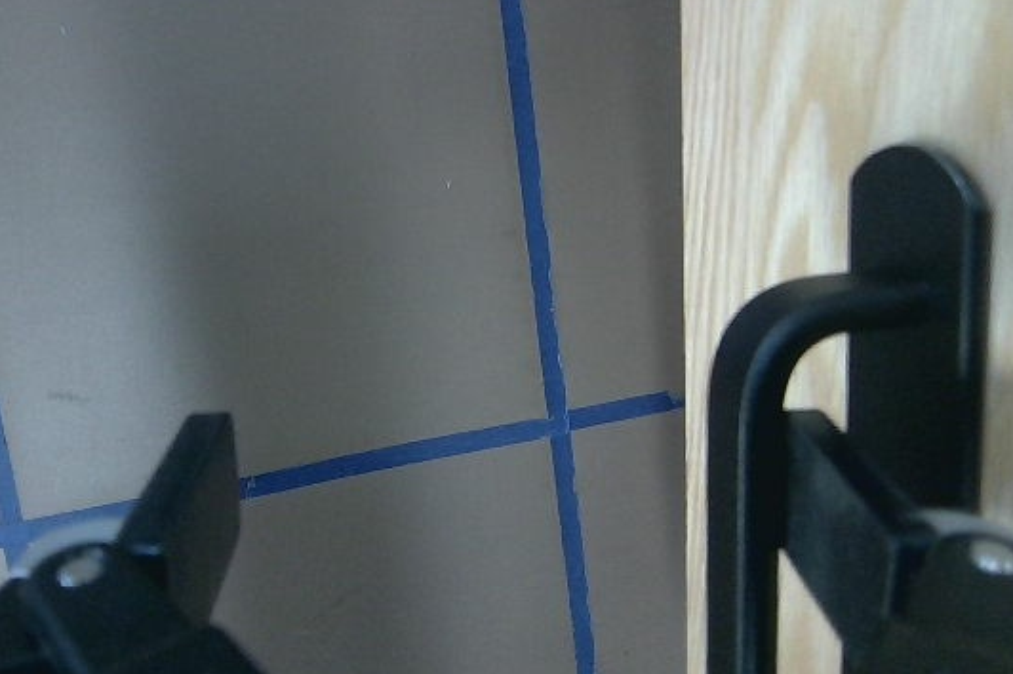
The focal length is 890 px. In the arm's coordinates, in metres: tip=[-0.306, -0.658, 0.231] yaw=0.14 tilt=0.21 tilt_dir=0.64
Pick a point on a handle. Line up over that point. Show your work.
Handle: at (756, 488)
Where the gripper would land: (380, 253)
Offset right in the image ~ 0.035 m
Offset up in the image ~ -0.002 m
Image right, in the arm's axes = (cos(yaw), sin(yaw)) = (cos(0.14), sin(0.14)) = (0.990, 0.140)
Image up, in the arm's axes = (-sin(yaw), cos(yaw)) = (-0.140, 0.990)
Move = offset right * image right + offset up * image up = 0.035 * (0.990, 0.140) + (-0.002) * (-0.140, 0.990) = (0.035, 0.003) m
Goal = tip + move = (-0.306, -0.658) + (0.035, 0.003) = (-0.271, -0.655) m
Distance to move = sqrt(0.035**2 + 0.003**2) = 0.035 m
Lined up before moving (within 0.02 m)? 0.035 >= 0.02, so no
